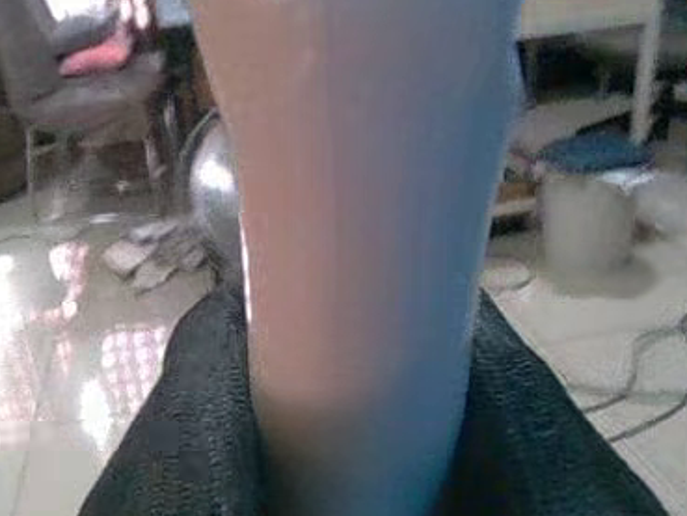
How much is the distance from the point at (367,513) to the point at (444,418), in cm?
Just about 1.1 centimetres.
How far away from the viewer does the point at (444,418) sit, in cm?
Roughly 6.7 centimetres from the viewpoint.
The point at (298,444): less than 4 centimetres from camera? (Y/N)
N
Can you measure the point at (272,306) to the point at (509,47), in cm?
The distance is about 2.8 centimetres.
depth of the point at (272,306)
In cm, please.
It's 6.2 centimetres away.
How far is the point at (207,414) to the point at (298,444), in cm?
Best guess: 0.8 centimetres.
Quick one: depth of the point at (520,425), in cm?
Its depth is about 7.1 centimetres.
